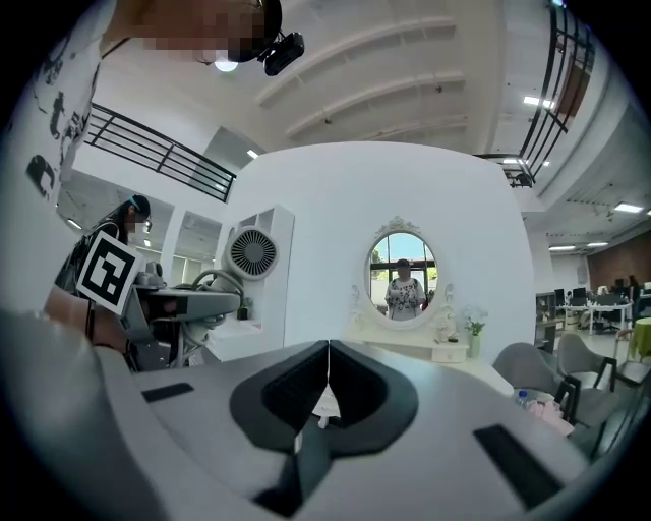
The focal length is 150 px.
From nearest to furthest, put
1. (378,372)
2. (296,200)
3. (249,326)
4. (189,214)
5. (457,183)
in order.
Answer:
(378,372), (457,183), (249,326), (296,200), (189,214)

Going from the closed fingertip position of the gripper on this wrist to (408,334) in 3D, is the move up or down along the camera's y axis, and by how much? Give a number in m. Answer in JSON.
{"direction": "down", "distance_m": 0.370}

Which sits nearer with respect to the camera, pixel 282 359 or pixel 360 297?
pixel 282 359

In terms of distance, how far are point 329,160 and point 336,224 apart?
2.769ft

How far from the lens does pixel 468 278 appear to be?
0.692 meters

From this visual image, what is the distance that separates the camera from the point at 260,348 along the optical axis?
1131 mm

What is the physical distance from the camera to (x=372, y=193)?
1.124 meters

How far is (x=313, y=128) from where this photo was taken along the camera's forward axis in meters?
4.001

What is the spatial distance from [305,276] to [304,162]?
144.9 centimetres

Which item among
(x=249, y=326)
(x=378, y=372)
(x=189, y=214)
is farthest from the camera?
(x=189, y=214)

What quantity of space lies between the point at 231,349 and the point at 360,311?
3.141 ft

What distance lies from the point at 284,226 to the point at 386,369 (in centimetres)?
150.3

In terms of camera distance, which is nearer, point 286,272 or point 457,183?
point 457,183

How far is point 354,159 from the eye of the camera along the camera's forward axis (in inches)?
52.06

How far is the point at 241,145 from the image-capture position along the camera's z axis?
12.333 ft

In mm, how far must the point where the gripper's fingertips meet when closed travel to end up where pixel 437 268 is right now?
945

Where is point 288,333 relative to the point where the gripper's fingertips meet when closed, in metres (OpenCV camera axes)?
(-0.349, 0.594, 1.203)

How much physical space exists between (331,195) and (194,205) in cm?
287.7

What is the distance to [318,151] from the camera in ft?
5.425

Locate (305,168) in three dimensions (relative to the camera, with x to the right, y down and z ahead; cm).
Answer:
(-26.3, -113.4, 167.9)

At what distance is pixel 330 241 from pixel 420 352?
0.990 metres

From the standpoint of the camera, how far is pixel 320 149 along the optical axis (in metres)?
1.646

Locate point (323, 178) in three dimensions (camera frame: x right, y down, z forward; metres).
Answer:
(-0.036, -0.858, 1.461)

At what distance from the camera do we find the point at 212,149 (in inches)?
122.41

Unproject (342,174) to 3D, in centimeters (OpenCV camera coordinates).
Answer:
(14.1, -83.8, 134.7)

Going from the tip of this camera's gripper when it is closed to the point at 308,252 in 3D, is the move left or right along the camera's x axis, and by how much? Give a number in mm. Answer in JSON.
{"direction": "left", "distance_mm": 159}
